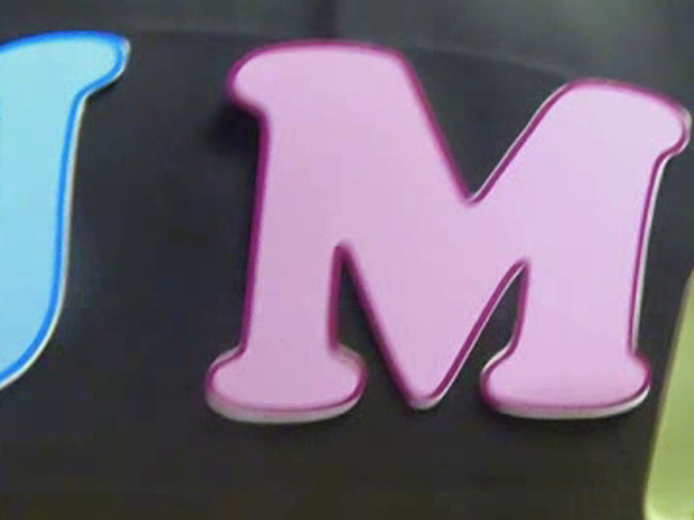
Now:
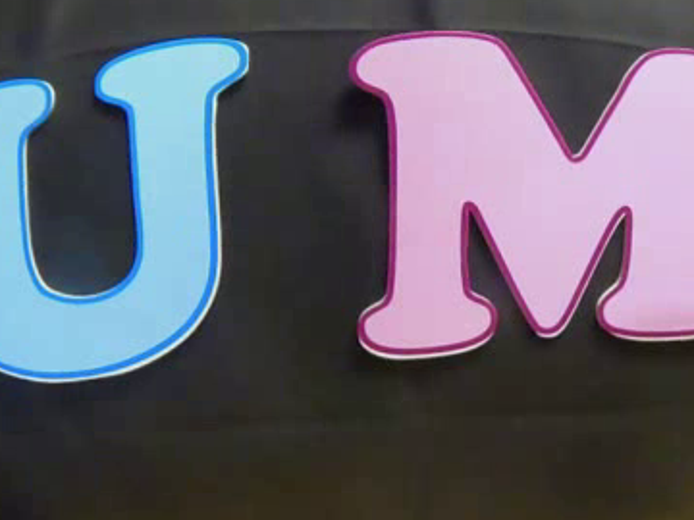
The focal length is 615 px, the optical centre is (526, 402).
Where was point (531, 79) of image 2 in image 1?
[430, 105]
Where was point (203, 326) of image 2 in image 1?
[41, 361]
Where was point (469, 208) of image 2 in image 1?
[342, 249]
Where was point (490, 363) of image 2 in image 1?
[357, 429]
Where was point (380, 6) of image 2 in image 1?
[280, 11]
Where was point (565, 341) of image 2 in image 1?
[443, 412]
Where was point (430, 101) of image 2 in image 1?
[313, 122]
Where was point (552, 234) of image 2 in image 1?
[436, 285]
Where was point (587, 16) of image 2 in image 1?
[507, 38]
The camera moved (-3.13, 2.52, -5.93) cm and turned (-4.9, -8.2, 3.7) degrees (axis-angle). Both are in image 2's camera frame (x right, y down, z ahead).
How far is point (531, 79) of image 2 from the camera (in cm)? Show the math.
In image 1: (430, 105)
Lens distortion: too large to triangulate
Depth ~ 41.9 cm
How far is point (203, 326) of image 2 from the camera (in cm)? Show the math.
In image 1: (41, 361)
Lens distortion: too large to triangulate
Depth ~ 44.0 cm
